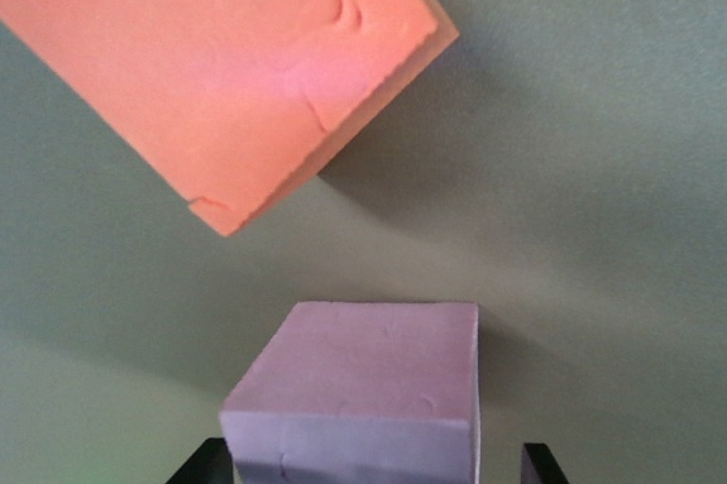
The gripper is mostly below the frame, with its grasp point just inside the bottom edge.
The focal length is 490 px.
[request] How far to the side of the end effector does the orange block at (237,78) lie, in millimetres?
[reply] 19 mm left
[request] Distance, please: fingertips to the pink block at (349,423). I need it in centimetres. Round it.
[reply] 5 cm
